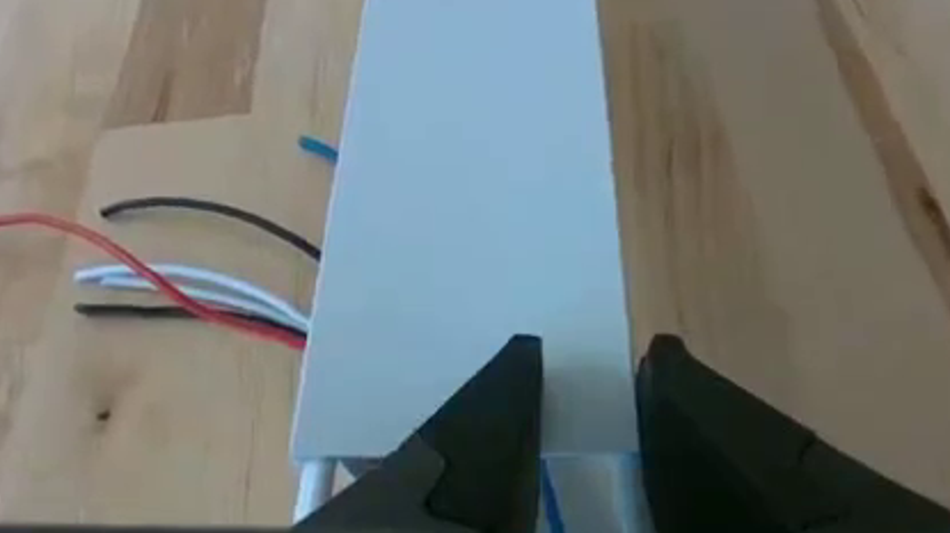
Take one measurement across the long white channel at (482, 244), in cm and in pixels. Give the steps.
Physical size: about 4.3 cm
Edge pixels: (322, 261), (616, 230)
Apparent size = sqrt((616 - 322)^2 + (261 - 230)^2) = 296 px
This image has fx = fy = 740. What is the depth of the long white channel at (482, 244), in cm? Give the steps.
Distance = focal length * physical size / apparent size = 740 * 4.3 / 296 = 10.8 cm
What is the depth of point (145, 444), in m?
0.13
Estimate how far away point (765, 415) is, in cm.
7.9
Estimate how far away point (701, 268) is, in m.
0.14
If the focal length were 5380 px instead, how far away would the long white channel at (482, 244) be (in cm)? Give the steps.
Distance = focal length * physical size / apparent size = 5380 * 4.3 / 296 = 78.2 cm
